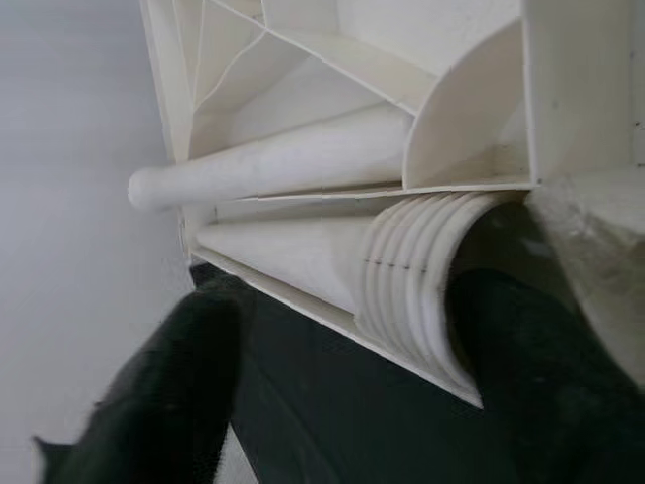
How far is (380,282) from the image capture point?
0.090m

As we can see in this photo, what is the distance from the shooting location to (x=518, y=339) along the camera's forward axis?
6.9 cm

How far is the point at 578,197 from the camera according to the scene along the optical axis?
75 mm

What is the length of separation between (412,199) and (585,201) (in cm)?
3.6

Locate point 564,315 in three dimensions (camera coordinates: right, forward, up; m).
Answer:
(0.040, 0.069, -0.012)

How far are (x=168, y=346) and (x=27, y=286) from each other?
0.632 metres

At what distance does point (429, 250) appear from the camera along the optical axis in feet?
0.268

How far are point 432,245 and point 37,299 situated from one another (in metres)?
0.653

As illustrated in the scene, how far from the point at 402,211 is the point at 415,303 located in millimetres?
22

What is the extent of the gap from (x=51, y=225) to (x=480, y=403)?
0.638m

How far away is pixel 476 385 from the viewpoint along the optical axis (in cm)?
8.2

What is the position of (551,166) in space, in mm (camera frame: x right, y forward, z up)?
(43, 78, 14)

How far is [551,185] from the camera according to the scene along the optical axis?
78 millimetres

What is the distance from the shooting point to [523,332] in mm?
69

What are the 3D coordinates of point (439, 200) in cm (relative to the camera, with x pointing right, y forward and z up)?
(2.5, 9.1, 0.9)

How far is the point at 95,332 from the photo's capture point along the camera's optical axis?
612 mm

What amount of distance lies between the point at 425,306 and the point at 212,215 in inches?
9.95

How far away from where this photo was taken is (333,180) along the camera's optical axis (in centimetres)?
13.9
